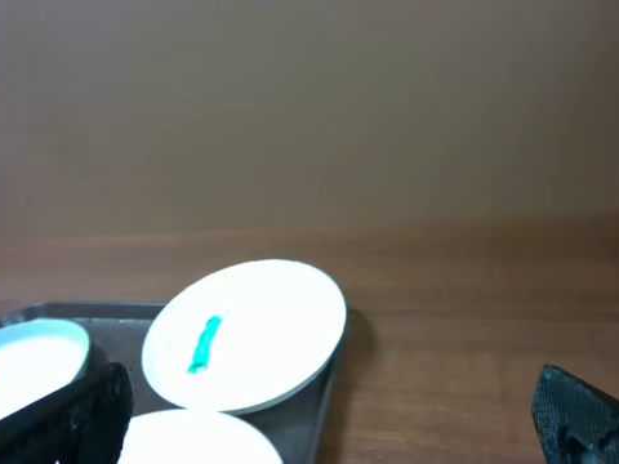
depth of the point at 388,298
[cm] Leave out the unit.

44.3

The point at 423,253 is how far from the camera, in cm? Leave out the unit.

51.9

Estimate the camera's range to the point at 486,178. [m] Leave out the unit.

0.565

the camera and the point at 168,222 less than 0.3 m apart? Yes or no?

No

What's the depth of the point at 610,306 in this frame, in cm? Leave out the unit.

37.8

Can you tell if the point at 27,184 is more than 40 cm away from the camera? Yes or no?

Yes

